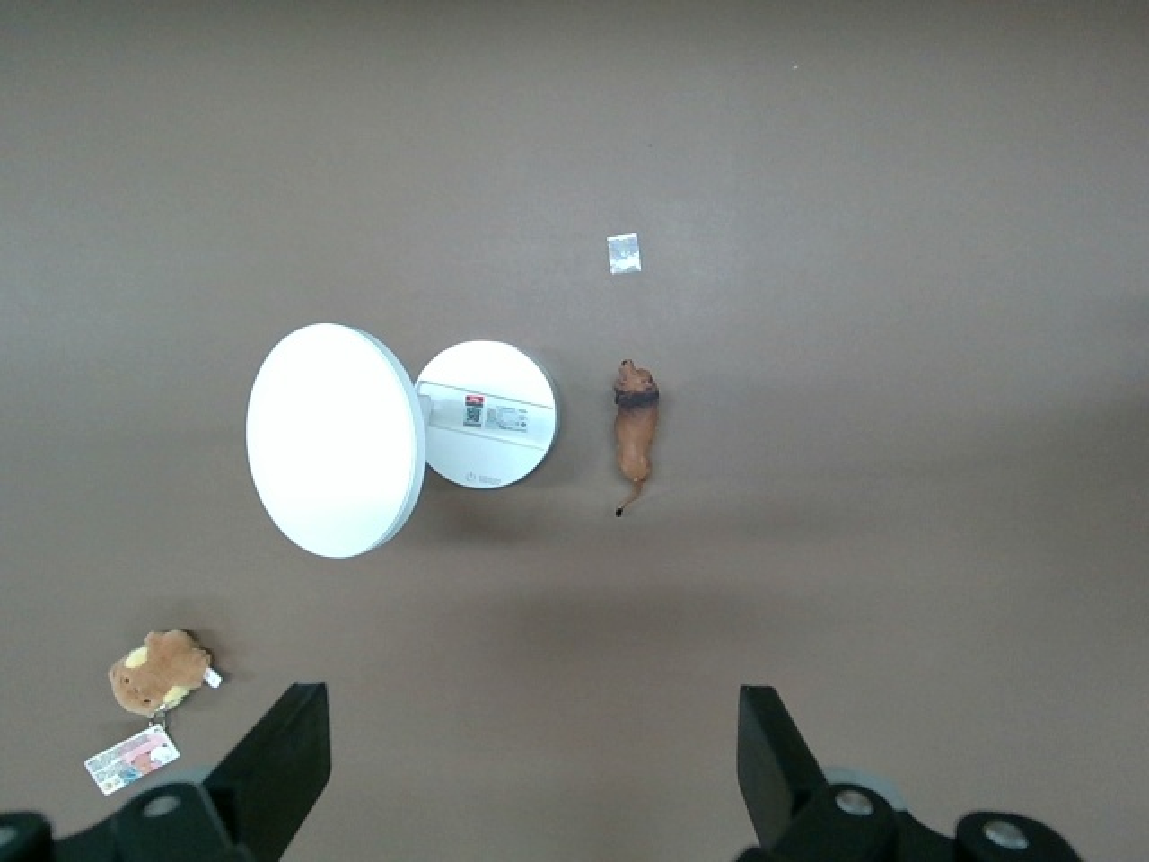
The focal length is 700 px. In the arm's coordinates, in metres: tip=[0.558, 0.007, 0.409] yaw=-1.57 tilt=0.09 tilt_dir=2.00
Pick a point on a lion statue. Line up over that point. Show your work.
Lion statue: pixel (632, 433)
Where the gripper would land: (608, 450)
Gap right in the image ≈ 0.021 m
Gap up in the image ≈ 0.020 m
Image right, in the arm's axes = (cos(yaw), sin(yaw)) = (cos(-1.57), sin(-1.57)) = (0.001, -1.000)
Image up, in the arm's axes = (-sin(yaw), cos(yaw)) = (1.000, 0.001)
Move = gap right · image right + gap up · image up = 0.021 · (0.001, -1.000) + 0.020 · (1.000, 0.001) = (0.020, -0.021) m
Goal = tip + move = (0.558, 0.007) + (0.020, -0.021) = (0.578, -0.014) m
Distance to move = √(0.020² + (-0.021)²) = 0.029 m
Lined up before the move (within 0.02 m)? 0.029 ≥ 0.02, so no
